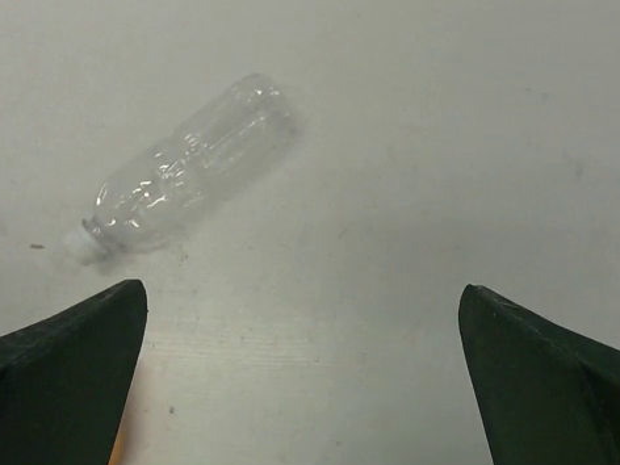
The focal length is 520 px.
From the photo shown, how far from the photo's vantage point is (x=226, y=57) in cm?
50.5

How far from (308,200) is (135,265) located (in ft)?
0.52

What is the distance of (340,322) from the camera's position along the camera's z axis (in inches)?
16.58

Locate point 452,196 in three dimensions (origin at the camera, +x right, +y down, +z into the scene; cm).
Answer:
(12.5, -3.2, 45.4)

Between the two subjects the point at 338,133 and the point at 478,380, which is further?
the point at 338,133

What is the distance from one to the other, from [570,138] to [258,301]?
31.9 centimetres

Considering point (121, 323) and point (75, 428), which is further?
point (121, 323)

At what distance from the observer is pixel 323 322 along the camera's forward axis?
1.382 ft

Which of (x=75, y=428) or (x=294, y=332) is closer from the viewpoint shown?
(x=75, y=428)

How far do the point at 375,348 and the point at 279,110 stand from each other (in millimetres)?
232

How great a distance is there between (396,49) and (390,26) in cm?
2.7

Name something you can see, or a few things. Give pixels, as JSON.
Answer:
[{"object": "clear bottle", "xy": [191, 172]}]

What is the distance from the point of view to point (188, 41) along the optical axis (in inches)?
20.14

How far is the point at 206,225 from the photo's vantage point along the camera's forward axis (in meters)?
0.45

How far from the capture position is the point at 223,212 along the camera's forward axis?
17.80 inches

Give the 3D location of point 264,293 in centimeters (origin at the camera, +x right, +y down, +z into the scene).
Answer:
(-3.7, 5.0, 42.9)

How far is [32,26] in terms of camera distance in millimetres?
521

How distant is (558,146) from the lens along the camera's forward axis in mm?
468
